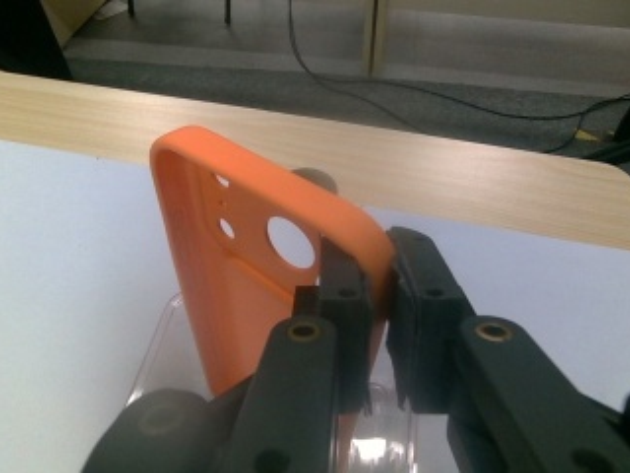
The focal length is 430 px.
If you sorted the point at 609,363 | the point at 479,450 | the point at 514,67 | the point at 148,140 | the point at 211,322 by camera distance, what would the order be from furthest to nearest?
the point at 514,67 → the point at 148,140 → the point at 609,363 → the point at 211,322 → the point at 479,450

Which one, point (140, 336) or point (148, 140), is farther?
point (148, 140)

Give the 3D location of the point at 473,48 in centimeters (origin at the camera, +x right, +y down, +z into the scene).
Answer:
(59.5, -70.5, 157.0)

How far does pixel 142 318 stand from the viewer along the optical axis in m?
0.246

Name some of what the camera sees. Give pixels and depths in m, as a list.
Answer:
- case (241,265): 0.146 m

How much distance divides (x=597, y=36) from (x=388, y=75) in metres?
0.852

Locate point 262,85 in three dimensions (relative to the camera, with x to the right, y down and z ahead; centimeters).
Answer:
(-18.1, -52.8, 150.5)

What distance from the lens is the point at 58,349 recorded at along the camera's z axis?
0.238 metres

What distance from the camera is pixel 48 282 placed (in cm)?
26.2

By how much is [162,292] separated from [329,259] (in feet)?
0.622

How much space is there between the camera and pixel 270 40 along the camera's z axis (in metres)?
1.660

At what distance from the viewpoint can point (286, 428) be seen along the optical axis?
0.172ft

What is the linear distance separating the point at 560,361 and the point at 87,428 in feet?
0.806

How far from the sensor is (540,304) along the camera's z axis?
24.2 centimetres

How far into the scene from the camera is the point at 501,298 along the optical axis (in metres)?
0.246

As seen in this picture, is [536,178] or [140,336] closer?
[140,336]

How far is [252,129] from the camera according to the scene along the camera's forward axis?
36.7 cm

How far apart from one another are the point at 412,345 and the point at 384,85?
1.528 metres
